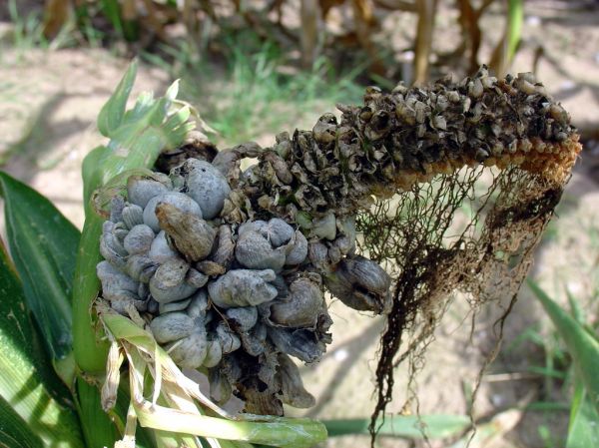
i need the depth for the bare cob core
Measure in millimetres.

365 millimeters

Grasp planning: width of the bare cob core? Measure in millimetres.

36 millimeters

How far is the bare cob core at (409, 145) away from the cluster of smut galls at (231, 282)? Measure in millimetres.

82 millimeters

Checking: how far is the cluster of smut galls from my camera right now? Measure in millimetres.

359 millimeters

